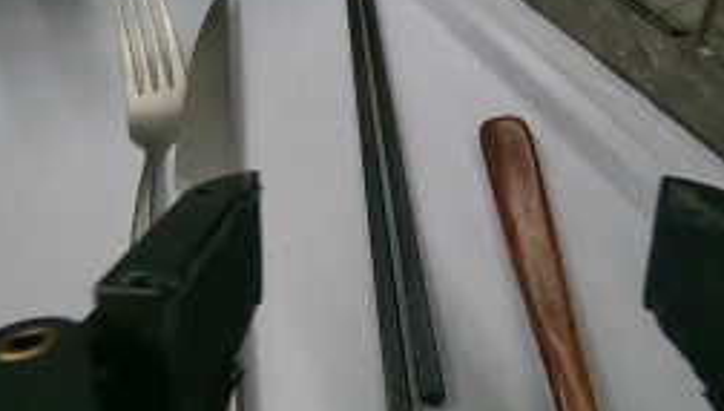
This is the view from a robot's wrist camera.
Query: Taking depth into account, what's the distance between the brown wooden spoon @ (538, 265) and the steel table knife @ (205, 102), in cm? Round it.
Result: roughly 13 centimeters
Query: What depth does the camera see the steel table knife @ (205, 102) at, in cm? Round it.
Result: roughly 23 centimeters
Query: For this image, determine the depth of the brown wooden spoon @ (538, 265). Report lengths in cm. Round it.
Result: roughly 17 centimeters
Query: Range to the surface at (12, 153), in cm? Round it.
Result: roughly 24 centimeters
